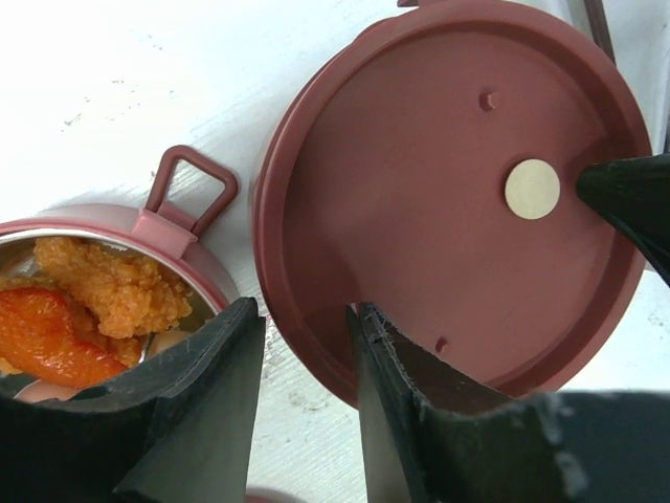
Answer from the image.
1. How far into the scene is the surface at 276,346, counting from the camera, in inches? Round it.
Its depth is about 10 inches.
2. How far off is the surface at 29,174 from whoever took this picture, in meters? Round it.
0.21 meters from the camera.
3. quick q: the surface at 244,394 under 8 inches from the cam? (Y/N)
Y
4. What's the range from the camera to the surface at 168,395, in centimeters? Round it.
The camera is 7 centimeters from the surface at 168,395.
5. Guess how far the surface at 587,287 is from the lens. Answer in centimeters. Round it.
Estimated at 18 centimeters.
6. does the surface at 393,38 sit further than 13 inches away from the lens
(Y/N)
N
